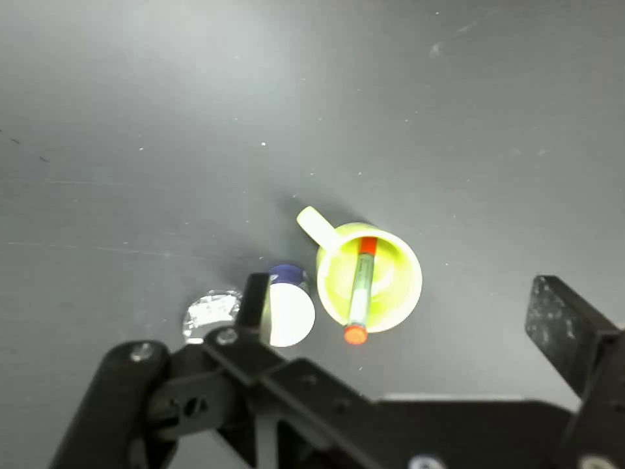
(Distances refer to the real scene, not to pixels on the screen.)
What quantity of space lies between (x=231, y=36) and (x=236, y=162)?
0.397 feet

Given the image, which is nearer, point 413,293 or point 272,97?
point 413,293

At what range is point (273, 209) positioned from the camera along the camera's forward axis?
48.4 cm

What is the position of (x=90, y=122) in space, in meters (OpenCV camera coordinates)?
(-0.218, -0.110, 0.470)

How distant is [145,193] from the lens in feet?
1.573

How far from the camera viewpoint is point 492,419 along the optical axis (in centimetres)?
9.0

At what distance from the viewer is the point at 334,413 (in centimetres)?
8.3

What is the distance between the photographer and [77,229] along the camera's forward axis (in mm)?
482

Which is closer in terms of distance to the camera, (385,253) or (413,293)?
(413,293)

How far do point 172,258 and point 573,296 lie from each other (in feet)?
1.349

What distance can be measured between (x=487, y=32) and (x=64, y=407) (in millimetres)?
579

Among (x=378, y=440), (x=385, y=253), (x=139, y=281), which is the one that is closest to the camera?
(x=378, y=440)

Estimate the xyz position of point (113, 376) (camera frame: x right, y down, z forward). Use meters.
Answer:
(-0.041, 0.029, 0.099)

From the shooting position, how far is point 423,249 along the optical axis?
492 millimetres

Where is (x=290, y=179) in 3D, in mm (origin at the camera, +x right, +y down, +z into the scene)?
(-23, -55, 481)

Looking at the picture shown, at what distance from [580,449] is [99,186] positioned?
1.590 ft

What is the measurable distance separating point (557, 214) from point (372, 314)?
9.01 inches

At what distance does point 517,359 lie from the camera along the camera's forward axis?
0.508 m

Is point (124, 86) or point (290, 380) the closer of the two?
point (290, 380)

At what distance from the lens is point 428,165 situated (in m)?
0.482

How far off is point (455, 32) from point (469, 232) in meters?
0.198

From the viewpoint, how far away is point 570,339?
13.4 centimetres

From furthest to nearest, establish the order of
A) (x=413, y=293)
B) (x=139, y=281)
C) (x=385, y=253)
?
(x=139, y=281) > (x=385, y=253) > (x=413, y=293)
